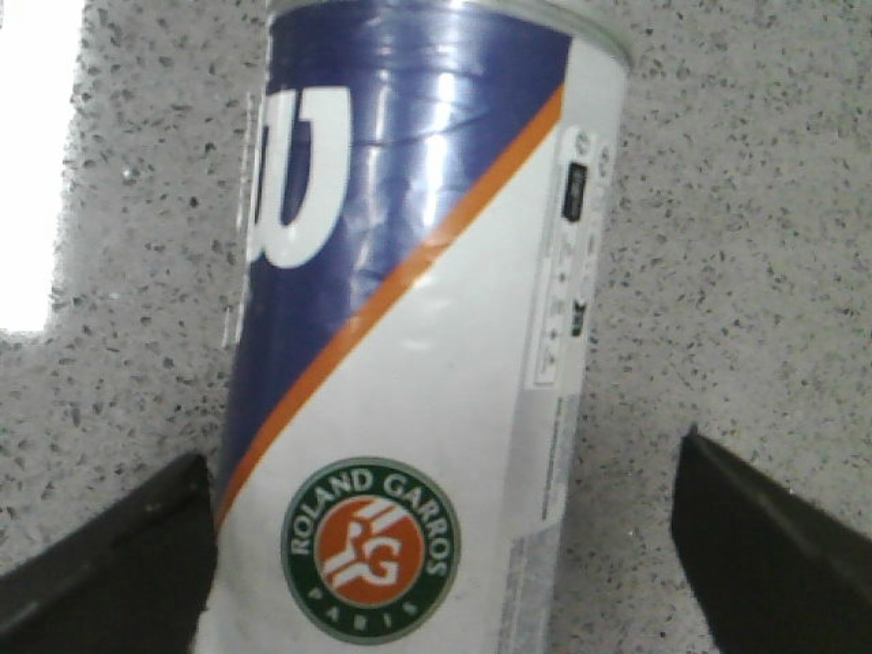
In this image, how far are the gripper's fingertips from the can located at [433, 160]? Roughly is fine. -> About 6 cm.
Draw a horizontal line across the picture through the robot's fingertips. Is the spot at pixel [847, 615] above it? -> No.
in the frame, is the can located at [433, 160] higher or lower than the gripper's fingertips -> Higher.
